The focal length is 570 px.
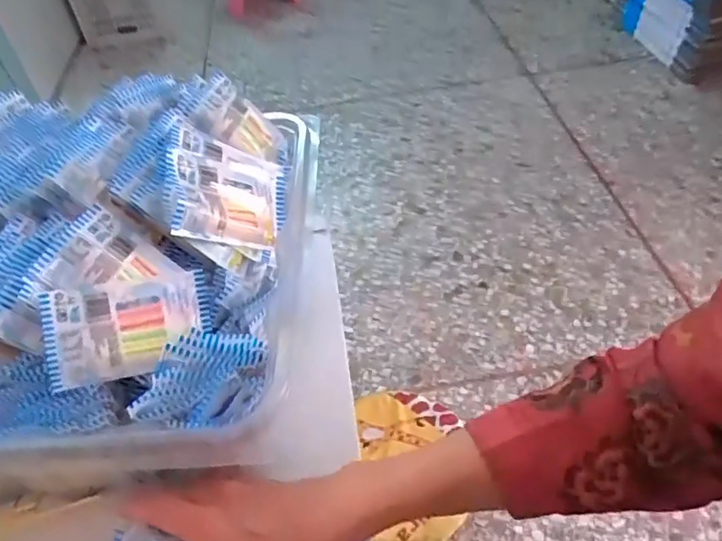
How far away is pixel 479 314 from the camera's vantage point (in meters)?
1.375

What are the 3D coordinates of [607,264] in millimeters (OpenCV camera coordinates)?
(622, -16, 1448)

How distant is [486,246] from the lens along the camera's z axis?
1553 mm

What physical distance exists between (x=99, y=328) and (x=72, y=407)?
2.04 inches

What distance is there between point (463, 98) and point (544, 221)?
765 millimetres

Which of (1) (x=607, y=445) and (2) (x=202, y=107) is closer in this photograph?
(1) (x=607, y=445)

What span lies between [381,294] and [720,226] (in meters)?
0.903

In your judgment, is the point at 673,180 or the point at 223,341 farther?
the point at 673,180

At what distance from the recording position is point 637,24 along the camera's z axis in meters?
2.435

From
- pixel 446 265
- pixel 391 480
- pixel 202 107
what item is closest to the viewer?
pixel 391 480

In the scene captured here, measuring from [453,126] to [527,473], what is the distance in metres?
1.808

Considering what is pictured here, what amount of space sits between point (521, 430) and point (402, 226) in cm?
129.7

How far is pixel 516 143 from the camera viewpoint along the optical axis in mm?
1965

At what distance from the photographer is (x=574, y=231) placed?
5.098 feet

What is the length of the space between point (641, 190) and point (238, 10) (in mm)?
1860

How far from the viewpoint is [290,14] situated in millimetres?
2722

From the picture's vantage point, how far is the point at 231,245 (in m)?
0.426

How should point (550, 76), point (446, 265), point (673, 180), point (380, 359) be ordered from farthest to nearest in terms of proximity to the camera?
point (550, 76)
point (673, 180)
point (446, 265)
point (380, 359)

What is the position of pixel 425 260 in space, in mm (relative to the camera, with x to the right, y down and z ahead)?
(172, -26, 1524)

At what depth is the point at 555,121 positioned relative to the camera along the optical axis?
200.1 centimetres

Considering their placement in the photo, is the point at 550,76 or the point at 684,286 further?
the point at 550,76

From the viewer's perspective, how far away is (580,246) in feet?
4.970

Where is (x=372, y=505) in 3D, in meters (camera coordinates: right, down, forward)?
(0.007, 0.135, 0.331)
